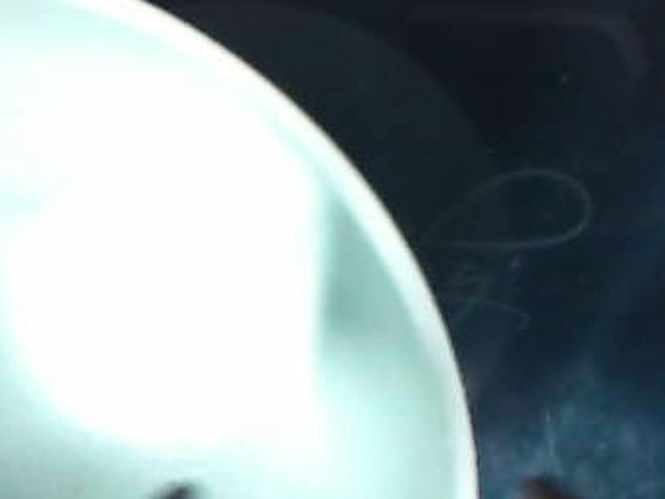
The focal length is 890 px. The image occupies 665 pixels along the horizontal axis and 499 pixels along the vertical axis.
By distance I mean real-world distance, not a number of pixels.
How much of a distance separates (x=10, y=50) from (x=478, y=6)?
0.07m

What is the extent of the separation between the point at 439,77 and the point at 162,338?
6.4 cm

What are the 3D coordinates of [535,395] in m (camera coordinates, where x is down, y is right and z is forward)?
(0.024, 0.034, 0.146)

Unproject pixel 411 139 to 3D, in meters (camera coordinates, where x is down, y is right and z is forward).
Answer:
(-0.018, 0.013, 0.142)

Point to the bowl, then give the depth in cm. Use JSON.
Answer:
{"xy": [66, 338], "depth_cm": 15.6}

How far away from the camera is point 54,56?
0.384 ft

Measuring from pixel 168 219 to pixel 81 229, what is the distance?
1.5cm

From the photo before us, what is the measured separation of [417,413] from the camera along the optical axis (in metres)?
0.11

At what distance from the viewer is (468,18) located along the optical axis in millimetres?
137

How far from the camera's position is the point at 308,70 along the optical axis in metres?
0.14

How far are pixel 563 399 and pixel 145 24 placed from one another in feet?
0.30

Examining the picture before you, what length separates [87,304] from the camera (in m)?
0.15

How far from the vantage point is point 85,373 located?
0.515ft

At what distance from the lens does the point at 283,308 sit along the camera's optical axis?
0.485 ft

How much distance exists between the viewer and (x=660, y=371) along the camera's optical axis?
0.14 metres
